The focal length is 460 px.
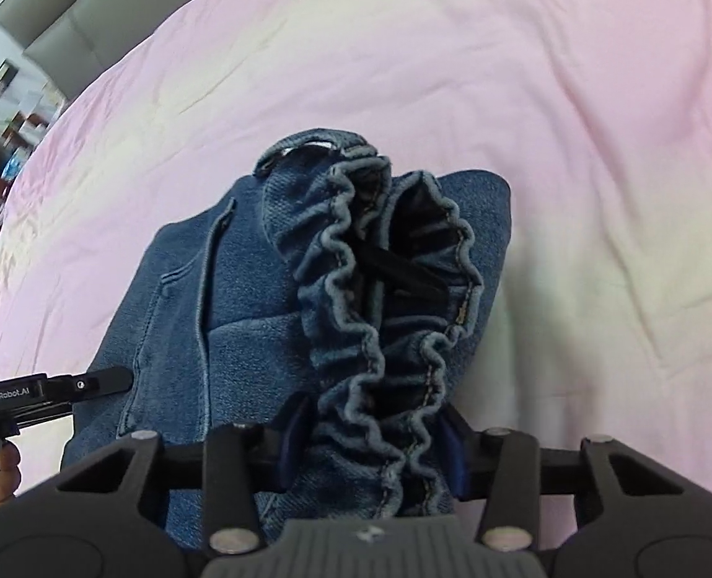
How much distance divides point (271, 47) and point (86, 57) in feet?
3.67

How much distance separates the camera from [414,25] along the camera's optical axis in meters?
0.43

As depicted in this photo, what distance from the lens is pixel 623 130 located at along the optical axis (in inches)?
10.60

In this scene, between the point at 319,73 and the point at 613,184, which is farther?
the point at 319,73

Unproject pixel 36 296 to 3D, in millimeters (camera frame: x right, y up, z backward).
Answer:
(-626, -13, -738)

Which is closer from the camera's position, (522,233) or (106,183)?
(522,233)

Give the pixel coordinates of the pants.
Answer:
[191,313]

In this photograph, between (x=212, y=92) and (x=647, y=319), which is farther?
(x=212, y=92)

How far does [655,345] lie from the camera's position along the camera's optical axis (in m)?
0.21

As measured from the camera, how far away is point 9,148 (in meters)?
1.79

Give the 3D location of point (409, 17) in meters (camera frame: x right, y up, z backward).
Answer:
(0.056, 0.302, -0.443)

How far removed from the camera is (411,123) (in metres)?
0.38

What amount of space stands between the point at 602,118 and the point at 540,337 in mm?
172

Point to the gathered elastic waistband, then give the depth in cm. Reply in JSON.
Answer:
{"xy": [377, 282], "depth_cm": 13.9}

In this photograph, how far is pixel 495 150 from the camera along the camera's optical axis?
1.062 ft

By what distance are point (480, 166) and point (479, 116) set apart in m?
0.06

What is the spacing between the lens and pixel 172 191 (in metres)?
0.56

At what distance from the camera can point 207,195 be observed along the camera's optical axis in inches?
19.92

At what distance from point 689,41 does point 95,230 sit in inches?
32.18
